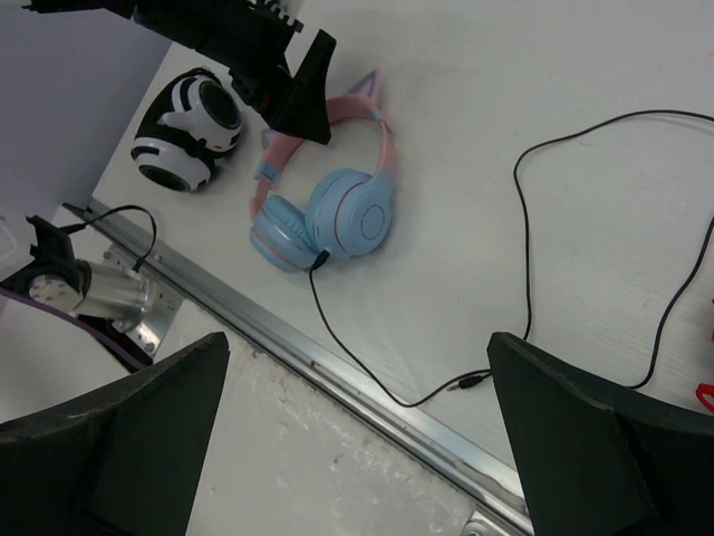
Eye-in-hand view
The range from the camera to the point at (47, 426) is three inches.
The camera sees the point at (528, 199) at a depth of fifteen inches.
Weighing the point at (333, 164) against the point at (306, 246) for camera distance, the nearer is the point at (306, 246).
